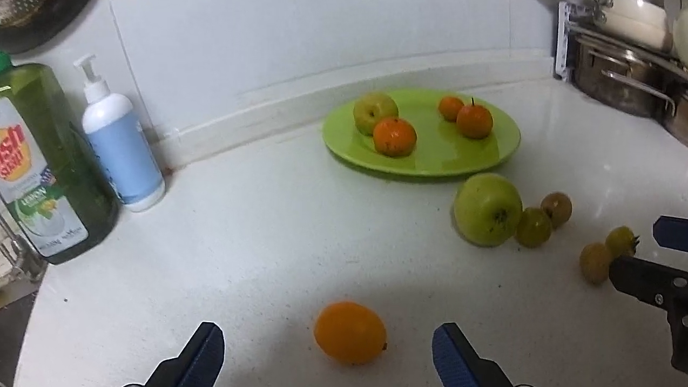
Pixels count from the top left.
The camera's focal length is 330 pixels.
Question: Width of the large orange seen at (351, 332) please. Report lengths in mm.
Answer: Looks like 39 millimetres.

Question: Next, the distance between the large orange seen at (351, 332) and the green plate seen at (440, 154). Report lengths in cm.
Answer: approx 22.5 centimetres

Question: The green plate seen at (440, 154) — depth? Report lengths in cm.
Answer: Its depth is about 31.3 centimetres.

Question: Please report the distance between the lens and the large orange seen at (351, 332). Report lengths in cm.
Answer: 16.2 centimetres, roughly.

